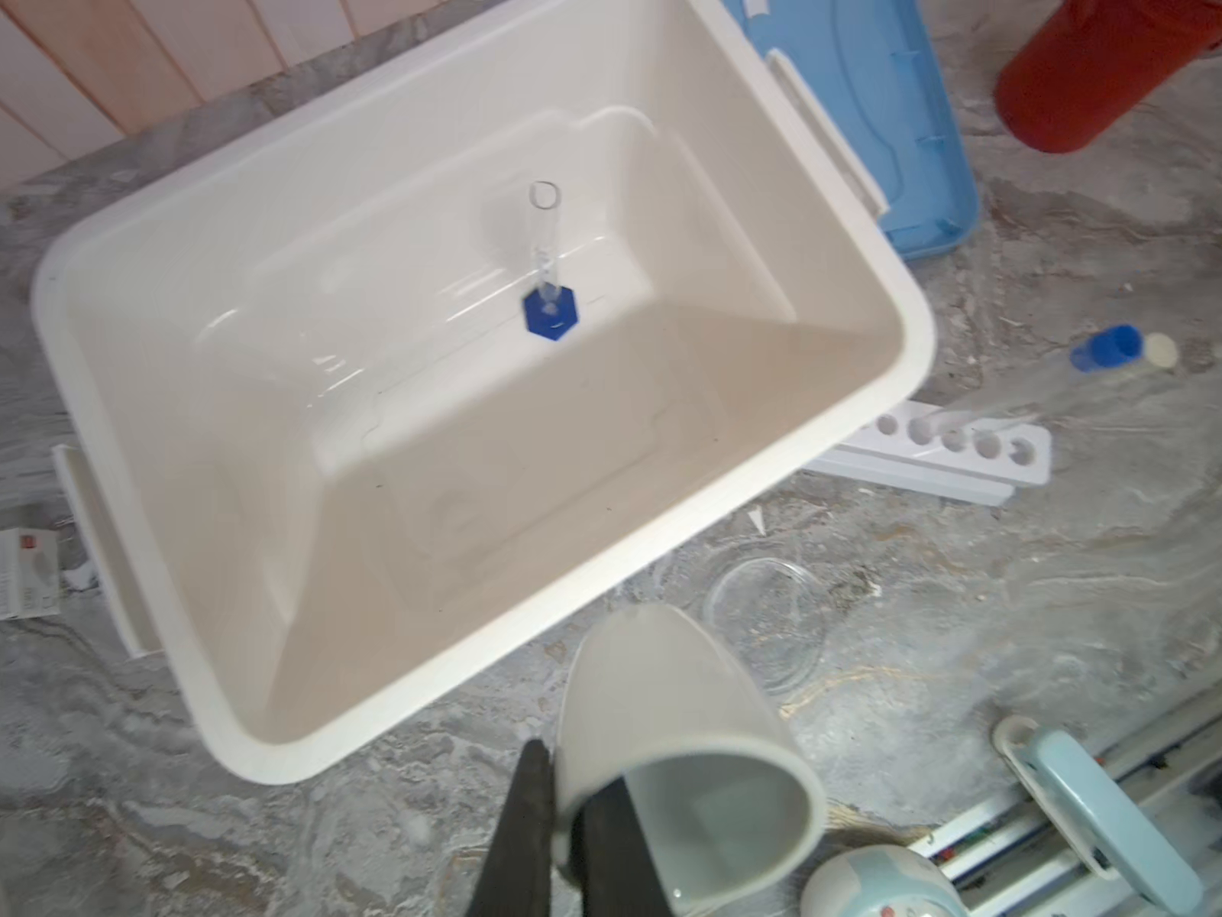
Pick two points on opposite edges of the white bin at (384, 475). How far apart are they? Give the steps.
Physical span ≈ 32.7 cm
Edge pixels: (121, 546), (802, 118)
Apparent span = √((802 − 121)² + (546 − 118)²) = 804 px
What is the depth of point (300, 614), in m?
0.255
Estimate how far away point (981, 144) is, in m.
0.420
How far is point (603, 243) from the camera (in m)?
0.400
